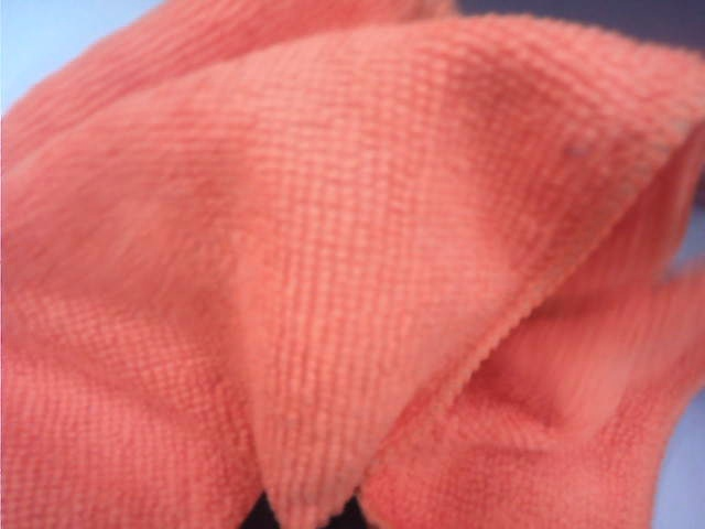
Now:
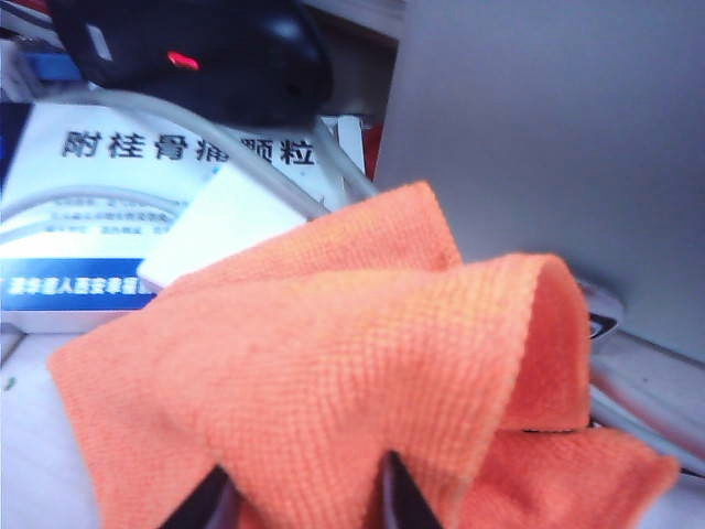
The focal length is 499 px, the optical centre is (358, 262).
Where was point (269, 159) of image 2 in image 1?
out of view
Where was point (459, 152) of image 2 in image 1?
out of view
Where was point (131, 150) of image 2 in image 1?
out of view
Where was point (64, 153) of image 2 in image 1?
out of view
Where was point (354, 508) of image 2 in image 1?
moved
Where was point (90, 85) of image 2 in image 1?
out of view
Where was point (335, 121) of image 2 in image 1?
out of view
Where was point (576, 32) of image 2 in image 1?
out of view
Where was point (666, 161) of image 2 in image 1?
out of view
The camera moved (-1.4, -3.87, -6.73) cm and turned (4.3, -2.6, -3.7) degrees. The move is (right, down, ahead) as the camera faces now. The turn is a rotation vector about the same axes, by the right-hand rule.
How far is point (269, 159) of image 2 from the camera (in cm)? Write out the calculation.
Match in image 1: out of view, so can't triangulate
Estimated depth: about 21.2 cm
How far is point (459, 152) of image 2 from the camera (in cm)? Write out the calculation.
Match in image 1: out of view, so can't triangulate
Estimated depth: about 16.9 cm
